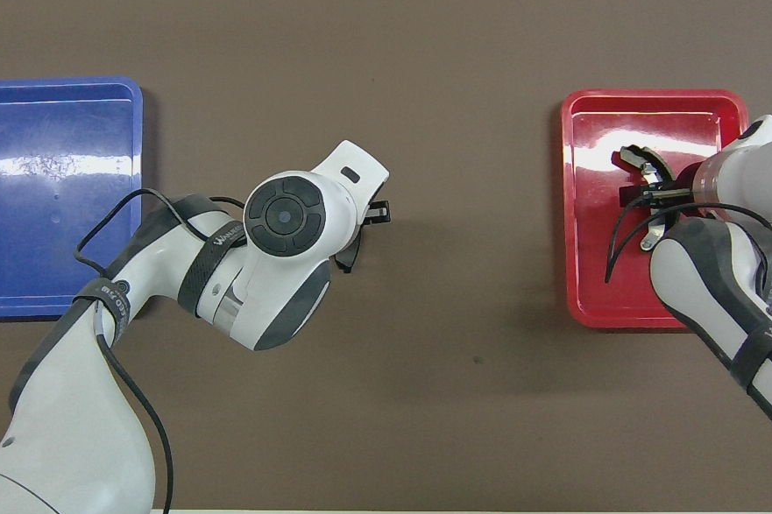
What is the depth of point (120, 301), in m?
0.490
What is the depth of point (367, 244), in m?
0.851
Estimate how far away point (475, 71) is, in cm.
88.2
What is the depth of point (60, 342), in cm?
44.7
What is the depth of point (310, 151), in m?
0.875
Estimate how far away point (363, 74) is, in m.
0.885
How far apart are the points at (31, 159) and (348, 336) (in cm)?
52.5
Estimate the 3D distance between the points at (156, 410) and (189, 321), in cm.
12.5
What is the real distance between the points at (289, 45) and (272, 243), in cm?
47.2
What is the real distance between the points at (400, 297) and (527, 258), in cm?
18.7
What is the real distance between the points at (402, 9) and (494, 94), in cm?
18.6
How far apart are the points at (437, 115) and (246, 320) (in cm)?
46.4
